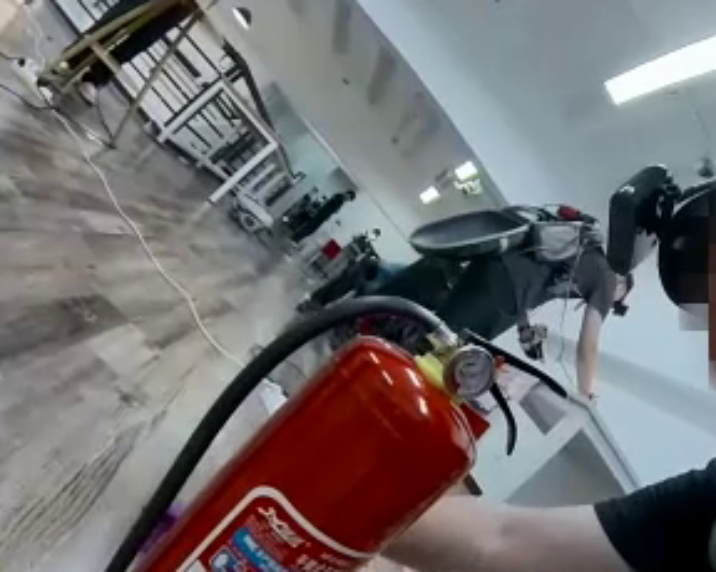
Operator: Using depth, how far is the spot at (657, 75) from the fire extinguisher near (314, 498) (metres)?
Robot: They're about 3.139 metres apart.
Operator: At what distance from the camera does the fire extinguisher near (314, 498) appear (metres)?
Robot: Roughly 0.204 metres.
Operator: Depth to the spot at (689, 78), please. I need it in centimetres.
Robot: Maybe 179.7 centimetres.
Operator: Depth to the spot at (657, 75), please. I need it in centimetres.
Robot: Roughly 202.3 centimetres.
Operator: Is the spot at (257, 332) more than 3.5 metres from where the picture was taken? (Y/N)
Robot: N
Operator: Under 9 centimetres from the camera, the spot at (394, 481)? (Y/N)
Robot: N
